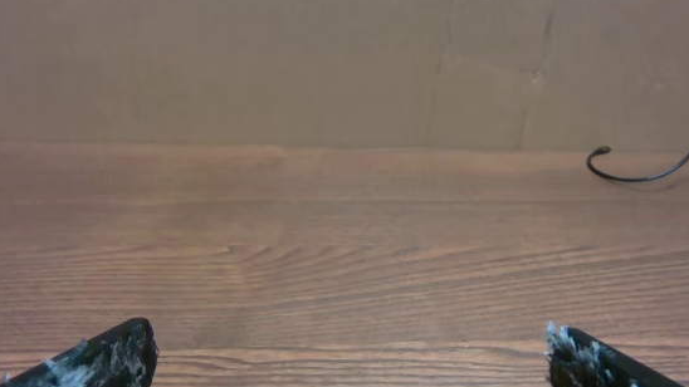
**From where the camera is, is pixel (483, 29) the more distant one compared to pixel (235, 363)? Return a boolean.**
true

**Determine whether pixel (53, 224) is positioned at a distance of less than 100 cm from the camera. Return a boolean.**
true

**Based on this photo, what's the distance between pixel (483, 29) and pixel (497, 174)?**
Best guess: 19.9 cm.

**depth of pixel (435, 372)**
I'd estimate 27.9 cm.

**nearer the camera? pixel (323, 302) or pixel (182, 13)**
Pixel (323, 302) is nearer the lens.

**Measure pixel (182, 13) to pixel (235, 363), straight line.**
Roughly 44.8 cm in a straight line.

